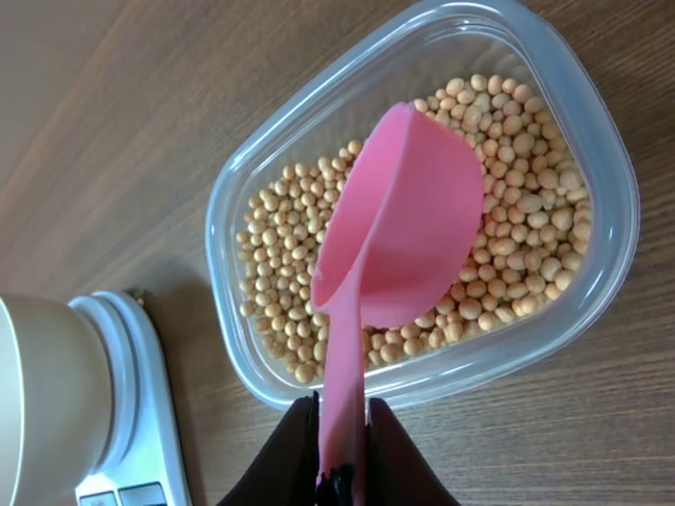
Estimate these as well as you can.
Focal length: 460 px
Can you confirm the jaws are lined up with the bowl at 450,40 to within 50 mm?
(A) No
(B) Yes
(A) No
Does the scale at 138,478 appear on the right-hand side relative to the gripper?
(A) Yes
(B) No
(B) No
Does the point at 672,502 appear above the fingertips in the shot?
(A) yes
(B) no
(B) no
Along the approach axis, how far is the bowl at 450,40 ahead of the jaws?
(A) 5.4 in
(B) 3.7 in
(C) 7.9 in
(B) 3.7 in
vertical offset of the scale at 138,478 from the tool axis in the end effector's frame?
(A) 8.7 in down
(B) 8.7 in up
(A) 8.7 in down
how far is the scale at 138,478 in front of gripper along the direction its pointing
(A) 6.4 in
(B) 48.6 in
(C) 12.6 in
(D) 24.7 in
(A) 6.4 in
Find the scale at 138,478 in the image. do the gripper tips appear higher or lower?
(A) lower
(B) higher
(B) higher
